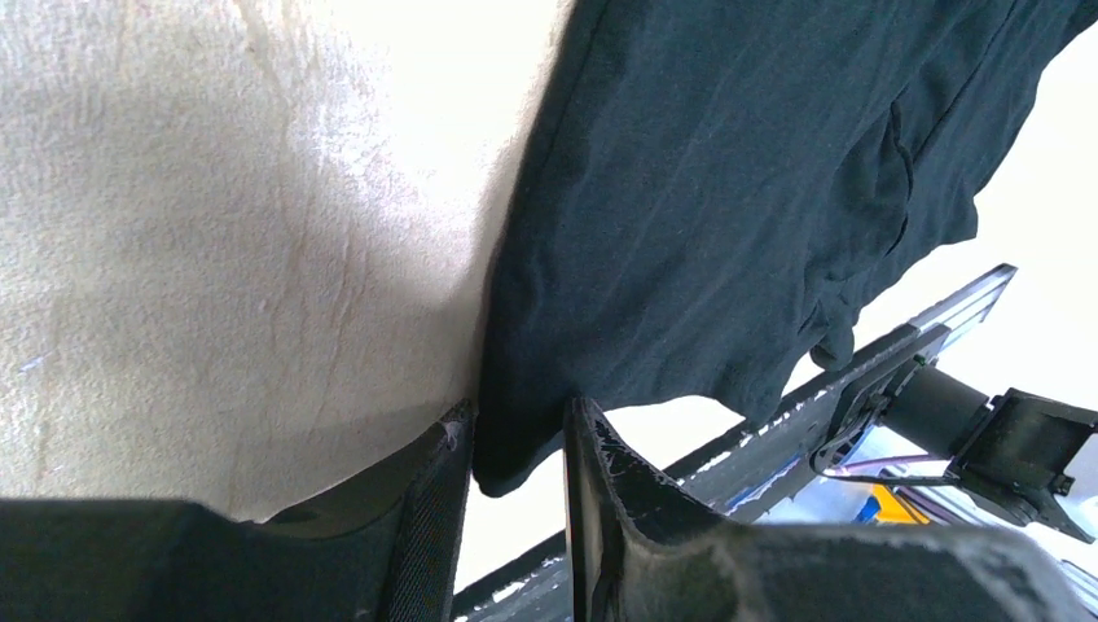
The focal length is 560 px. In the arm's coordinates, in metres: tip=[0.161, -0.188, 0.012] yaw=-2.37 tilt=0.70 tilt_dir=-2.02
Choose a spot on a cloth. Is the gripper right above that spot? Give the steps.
Cloth: pixel (772, 139)
Going straight down, the gripper lands at: (517, 400)
Gap right in the image ~ 0.095 m
Gap up in the image ~ 0.054 m
Image right, in the arm's axes = (cos(yaw), sin(yaw)) = (cos(-2.37), sin(-2.37)) = (-0.717, -0.697)
Image up, in the arm's axes = (-sin(yaw), cos(yaw)) = (0.697, -0.717)
Move = gap right * image right + gap up * image up = 0.095 * (-0.717, -0.697) + 0.054 * (0.697, -0.717) = (-0.030, -0.105) m
New position = tip + move = (0.161, -0.188) + (-0.030, -0.105) = (0.131, -0.293) m
Length of the move = sqrt((-0.030)**2 + (-0.105)**2) = 0.109 m
Lined up (within 0.02 m)? 0.109 >= 0.02, so no
